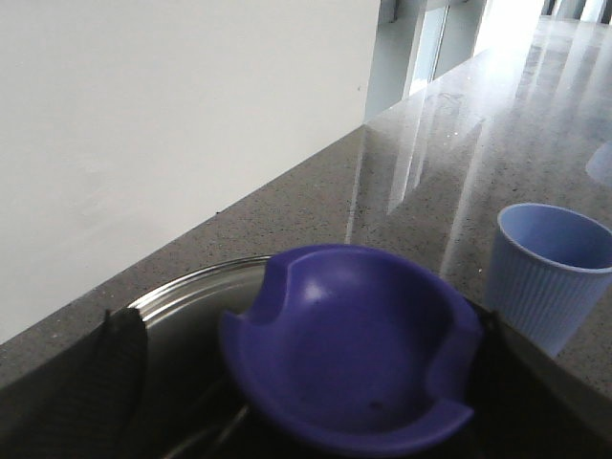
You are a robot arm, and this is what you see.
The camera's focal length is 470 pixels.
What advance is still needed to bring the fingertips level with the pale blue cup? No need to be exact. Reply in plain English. It's 0.17 metres.
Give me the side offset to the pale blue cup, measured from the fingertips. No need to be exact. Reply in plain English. 0.16 metres to the right.
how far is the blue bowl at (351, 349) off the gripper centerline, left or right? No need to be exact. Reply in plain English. About 0.01 metres to the right, I think.
